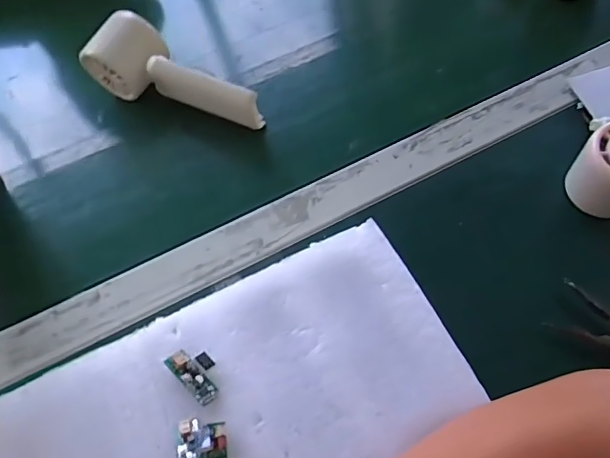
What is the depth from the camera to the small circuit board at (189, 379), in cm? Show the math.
Edges: (173, 354), (213, 400)
Physical size across the view ~ 3.9 cm
Size in the image = sqrt((213 - 173)**2 + (400 - 354)**2) = 61 px
Focal length ~ 470 px
Depth = focal length * physical size / size in the image = 470 * 3.9 / 61 = 30.0 cm
